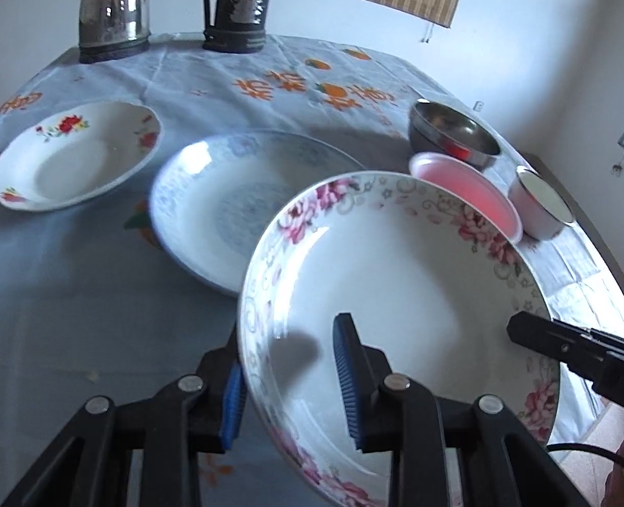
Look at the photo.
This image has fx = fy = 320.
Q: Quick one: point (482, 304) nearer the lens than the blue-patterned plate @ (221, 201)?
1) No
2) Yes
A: 2)
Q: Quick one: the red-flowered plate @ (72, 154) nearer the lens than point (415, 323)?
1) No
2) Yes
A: 1)
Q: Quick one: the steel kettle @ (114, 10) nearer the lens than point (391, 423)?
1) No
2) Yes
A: 1)
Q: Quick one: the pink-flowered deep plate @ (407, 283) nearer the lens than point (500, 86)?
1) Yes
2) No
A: 1)
